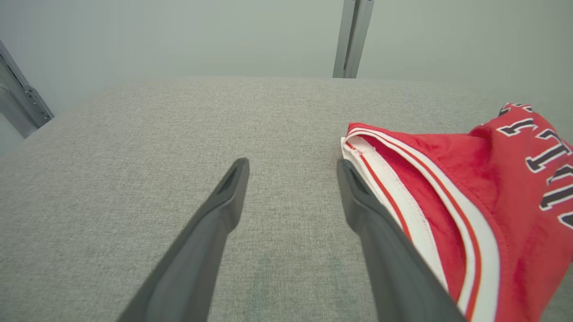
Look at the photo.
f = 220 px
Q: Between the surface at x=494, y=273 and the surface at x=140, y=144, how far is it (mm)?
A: 314
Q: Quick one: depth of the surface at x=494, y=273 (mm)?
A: 120
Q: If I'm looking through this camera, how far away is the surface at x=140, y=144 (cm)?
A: 23.5
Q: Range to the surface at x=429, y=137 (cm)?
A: 18.9
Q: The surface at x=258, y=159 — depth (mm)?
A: 218
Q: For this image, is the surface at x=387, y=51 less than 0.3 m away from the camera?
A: No
